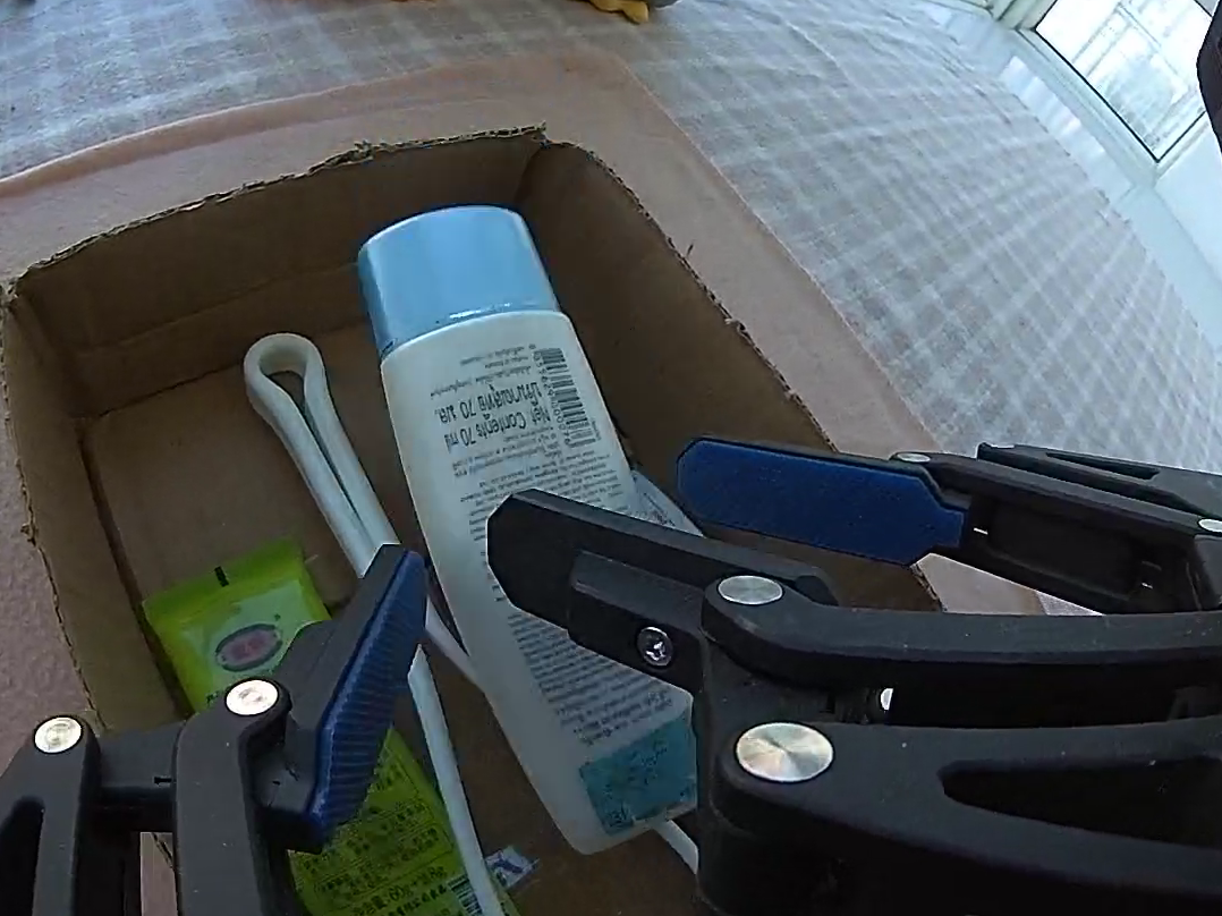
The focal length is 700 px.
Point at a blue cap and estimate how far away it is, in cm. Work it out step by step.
Position in the image: (447, 266)
Edges: (363, 296), (535, 249)
Span in pixels = sqrt((535 - 363)^2 + (296 - 249)^2) = 178 px
Actual span: about 3.8 cm
Distance from the camera = focal length * actual span / span in pixels = 700 * 3.8 / 178 = 14.9 cm
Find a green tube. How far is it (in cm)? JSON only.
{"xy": [390, 896], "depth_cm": 12.1}
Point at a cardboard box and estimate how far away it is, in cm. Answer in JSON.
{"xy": [151, 472], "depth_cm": 16.7}
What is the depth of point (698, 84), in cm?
39.0
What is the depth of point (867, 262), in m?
0.351
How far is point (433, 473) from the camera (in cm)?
12.9
